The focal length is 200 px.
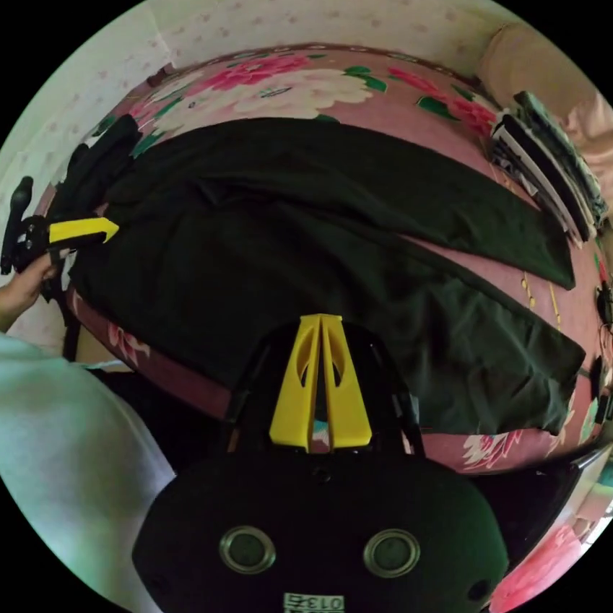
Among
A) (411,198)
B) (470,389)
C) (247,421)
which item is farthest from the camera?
(411,198)

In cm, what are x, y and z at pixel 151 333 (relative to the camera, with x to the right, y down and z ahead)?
(-25.6, 4.0, 27.9)

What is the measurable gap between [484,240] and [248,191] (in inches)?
17.07

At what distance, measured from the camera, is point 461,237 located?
0.277 metres

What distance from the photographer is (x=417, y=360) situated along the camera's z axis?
0.234 metres

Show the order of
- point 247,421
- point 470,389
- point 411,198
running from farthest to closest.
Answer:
point 411,198
point 470,389
point 247,421

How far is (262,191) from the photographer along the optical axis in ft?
1.011

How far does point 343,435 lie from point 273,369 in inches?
1.56

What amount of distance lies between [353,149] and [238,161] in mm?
227

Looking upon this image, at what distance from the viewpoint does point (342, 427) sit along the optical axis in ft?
0.197

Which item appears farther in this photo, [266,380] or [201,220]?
[201,220]

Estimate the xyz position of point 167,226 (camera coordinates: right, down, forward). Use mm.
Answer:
(-254, -148, 309)

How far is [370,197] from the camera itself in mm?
295

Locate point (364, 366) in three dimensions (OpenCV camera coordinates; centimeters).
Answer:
(2.5, 2.5, 8.2)

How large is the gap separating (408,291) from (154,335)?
1.290 ft

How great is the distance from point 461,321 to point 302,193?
0.313 m

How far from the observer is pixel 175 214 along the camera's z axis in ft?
1.033

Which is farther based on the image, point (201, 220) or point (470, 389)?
point (201, 220)

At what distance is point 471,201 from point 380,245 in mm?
255

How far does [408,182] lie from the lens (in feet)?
0.996

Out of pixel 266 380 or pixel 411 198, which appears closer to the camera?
pixel 266 380

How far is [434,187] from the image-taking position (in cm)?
30.0

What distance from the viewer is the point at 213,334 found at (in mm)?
271
